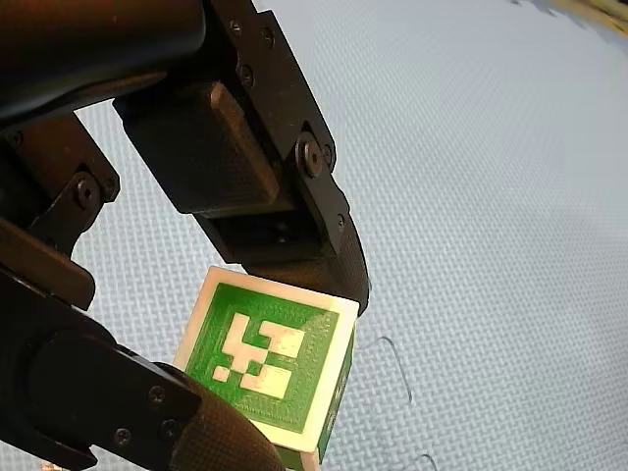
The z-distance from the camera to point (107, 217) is 30.2 centimeters.
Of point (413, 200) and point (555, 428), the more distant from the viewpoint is point (413, 200).
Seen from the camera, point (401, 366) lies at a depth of 28.6 centimeters.
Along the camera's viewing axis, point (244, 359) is 13.7 centimeters out.
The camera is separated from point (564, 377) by 30.2 centimeters.
